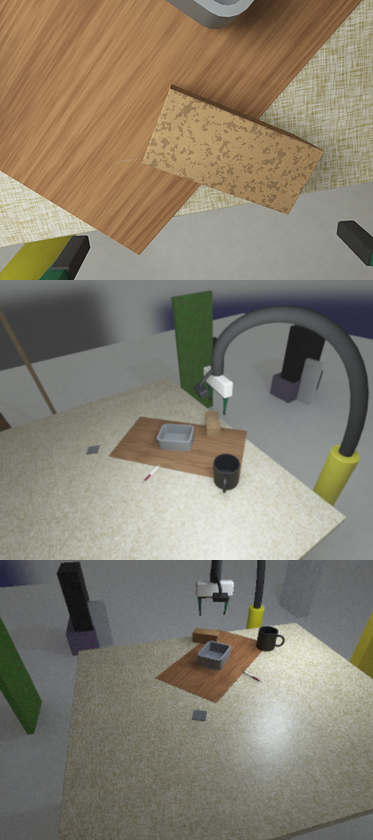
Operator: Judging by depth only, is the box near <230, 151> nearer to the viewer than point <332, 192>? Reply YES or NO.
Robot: YES
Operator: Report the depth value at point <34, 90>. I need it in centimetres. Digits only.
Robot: 21.0
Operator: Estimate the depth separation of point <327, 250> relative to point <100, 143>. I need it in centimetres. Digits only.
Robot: 106.3
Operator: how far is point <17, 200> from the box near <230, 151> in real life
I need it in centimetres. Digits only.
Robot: 20.8
